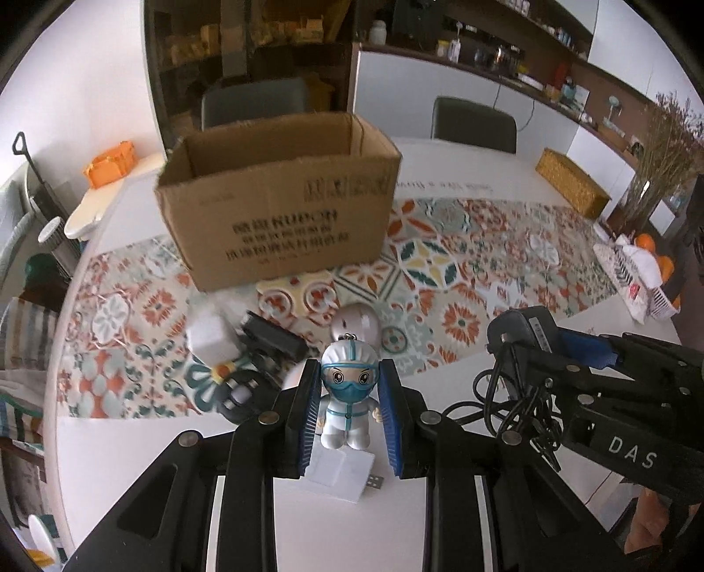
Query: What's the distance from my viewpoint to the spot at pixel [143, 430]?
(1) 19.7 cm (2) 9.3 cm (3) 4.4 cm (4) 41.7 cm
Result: 1
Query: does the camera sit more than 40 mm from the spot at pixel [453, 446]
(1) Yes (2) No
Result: 1
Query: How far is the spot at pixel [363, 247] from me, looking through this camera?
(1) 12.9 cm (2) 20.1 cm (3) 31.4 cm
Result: 3
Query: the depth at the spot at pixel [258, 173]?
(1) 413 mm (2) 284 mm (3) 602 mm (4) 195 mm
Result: 4
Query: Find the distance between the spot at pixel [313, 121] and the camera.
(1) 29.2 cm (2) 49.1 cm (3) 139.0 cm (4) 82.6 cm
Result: 1
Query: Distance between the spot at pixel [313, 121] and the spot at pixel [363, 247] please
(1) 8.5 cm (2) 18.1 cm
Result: 2
